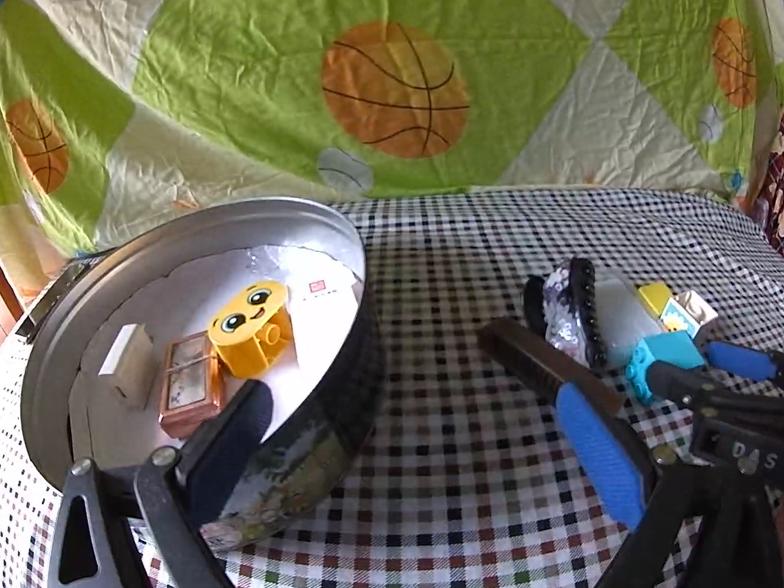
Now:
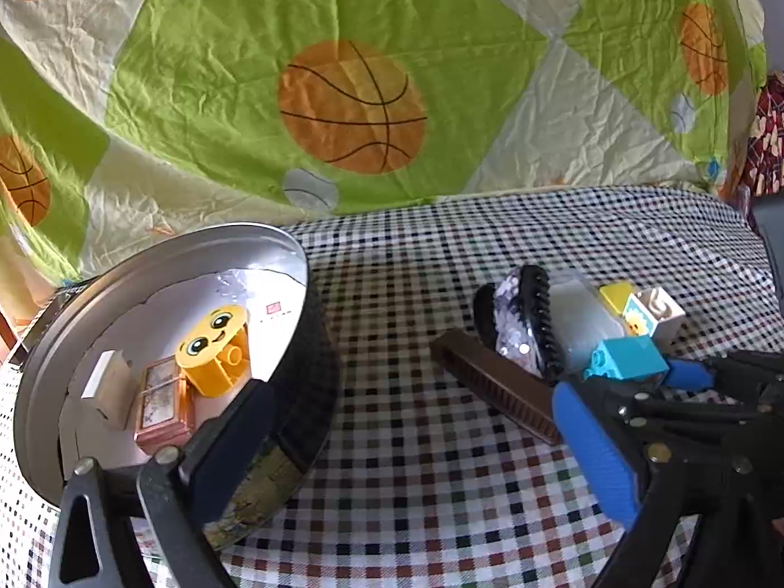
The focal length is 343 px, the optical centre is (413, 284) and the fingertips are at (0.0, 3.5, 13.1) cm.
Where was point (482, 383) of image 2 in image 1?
[533, 372]
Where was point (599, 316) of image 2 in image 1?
[638, 314]
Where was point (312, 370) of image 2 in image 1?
[363, 353]
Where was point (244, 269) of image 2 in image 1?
[278, 246]
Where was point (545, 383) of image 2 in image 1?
[593, 374]
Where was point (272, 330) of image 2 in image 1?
[316, 309]
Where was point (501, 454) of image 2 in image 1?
[549, 443]
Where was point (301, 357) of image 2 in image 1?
[361, 339]
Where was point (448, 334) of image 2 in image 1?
[496, 323]
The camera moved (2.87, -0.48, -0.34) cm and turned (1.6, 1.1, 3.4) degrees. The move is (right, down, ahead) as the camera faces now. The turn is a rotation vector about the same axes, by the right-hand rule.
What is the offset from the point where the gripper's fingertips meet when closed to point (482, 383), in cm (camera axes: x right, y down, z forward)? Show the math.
In image 1: (533, 372)
Lens distortion: too large to triangulate
Depth ≈ 18.5 cm
Right of the camera ≈ 3.9 cm
Down from the camera ≈ 5.6 cm
Offset = (right, down, depth) - fingertips = (3.9, 5.6, 18.5) - (0.0, 3.5, 13.1) = (3.9, 2.1, 5.4) cm
Between the fingers? no
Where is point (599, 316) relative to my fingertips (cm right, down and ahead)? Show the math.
In image 1: (638, 314)
Lens distortion: too large to triangulate
Depth ≈ 21.0 cm
Right of the camera ≈ 12.7 cm
Down from the camera ≈ 2.2 cm
Offset = (right, down, depth) - fingertips = (12.7, 2.2, 21.0) - (0.0, 3.5, 13.1) = (12.7, -1.3, 7.9) cm
Between the fingers? no
